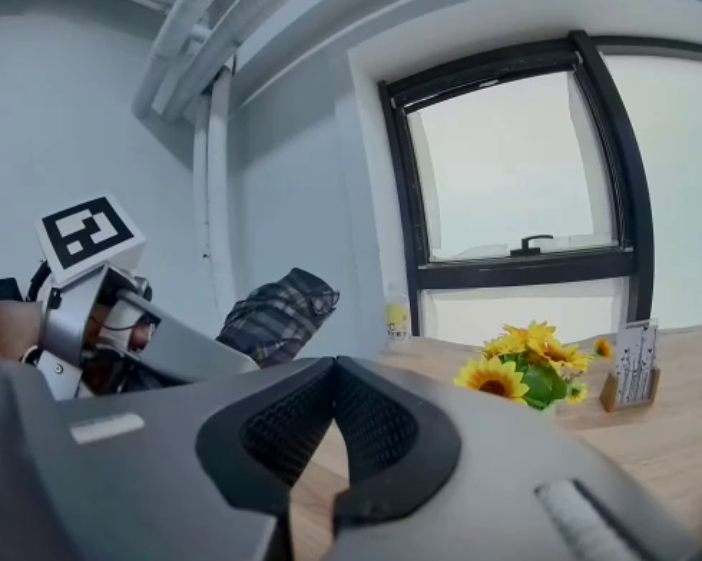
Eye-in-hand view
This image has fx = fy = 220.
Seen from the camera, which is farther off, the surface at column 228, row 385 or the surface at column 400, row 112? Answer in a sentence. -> My answer is the surface at column 400, row 112.
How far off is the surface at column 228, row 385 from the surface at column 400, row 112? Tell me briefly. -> Estimated: 103.3 centimetres.
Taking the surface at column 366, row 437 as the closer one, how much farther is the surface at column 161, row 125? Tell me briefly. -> About 73.3 centimetres further away.
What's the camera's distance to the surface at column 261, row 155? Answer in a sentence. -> It's roughly 85.3 centimetres from the lens.
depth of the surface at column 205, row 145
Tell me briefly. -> 77.3 centimetres from the camera.
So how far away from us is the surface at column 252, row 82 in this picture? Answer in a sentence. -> That's 80.3 centimetres.
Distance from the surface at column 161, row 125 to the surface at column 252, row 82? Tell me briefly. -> Around 64.2 centimetres, point to point.
